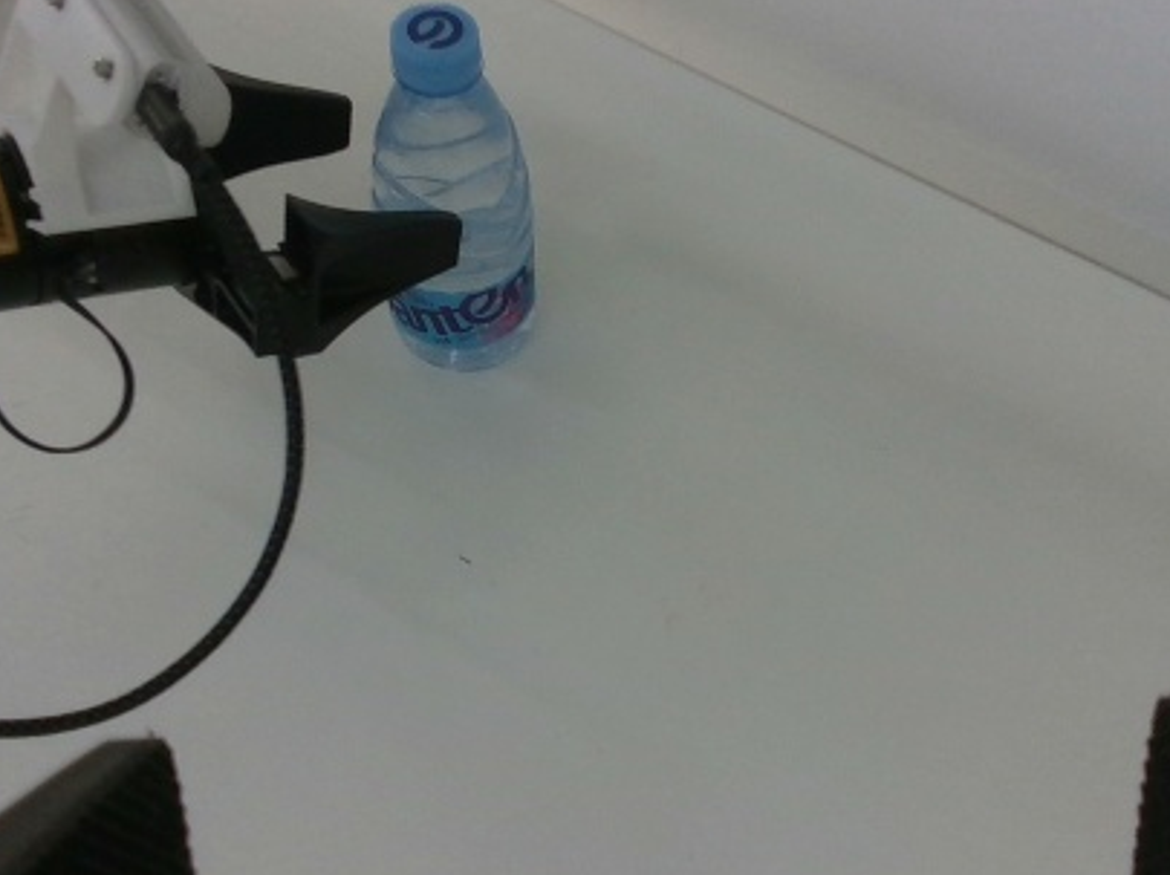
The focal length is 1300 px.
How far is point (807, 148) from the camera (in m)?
0.677
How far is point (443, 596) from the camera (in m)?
0.533
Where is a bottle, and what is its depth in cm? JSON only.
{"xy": [452, 160], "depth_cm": 49.9}
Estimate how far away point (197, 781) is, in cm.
48.9
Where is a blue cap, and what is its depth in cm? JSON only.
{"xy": [431, 33], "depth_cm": 46.8}
